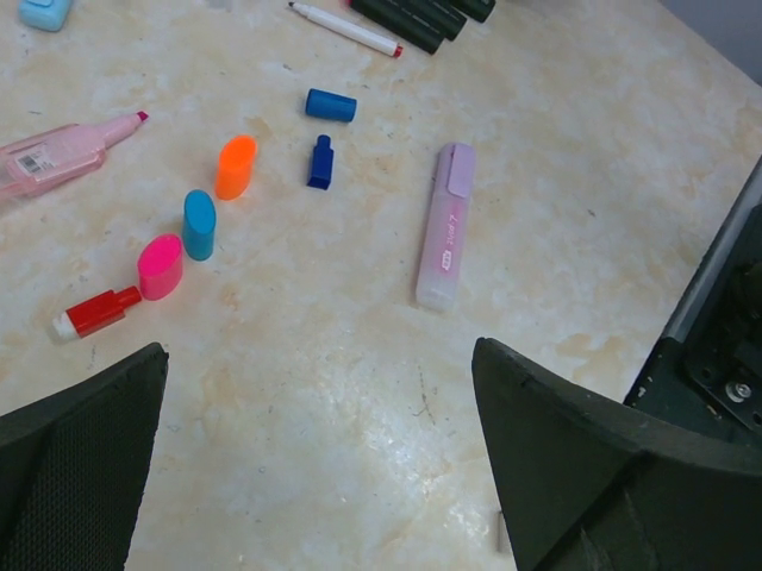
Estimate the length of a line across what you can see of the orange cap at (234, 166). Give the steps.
Actual span ≈ 3.7 cm
Edges: (226, 200), (243, 136)
Span in the image = √((243 − 226)² + (200 − 136)²) = 66 px
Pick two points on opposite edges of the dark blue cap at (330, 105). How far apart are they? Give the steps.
Actual span ≈ 3.2 cm
Edges: (306, 101), (355, 111)
Span in the image = √((355 − 306)² + (111 − 101)²) = 50 px
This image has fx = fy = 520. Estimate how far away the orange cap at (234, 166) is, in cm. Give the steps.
Depth = focal length × actual span / span in the image = 520 × 3.7 / 66 = 29.2 cm
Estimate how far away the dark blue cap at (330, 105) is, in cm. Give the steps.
Depth = focal length × actual span / span in the image = 520 × 3.2 / 50 = 33.3 cm
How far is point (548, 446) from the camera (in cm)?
10.0
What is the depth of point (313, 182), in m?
0.309
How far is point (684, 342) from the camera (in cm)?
33.8
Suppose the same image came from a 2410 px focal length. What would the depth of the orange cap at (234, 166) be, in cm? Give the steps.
Depth = focal length × actual span / span in the image = 2410 × 3.7 / 66 = 135.1 cm
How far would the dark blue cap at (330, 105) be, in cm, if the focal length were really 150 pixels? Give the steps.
Depth = focal length × actual span / span in the image = 150 × 3.2 / 50 = 9.6 cm
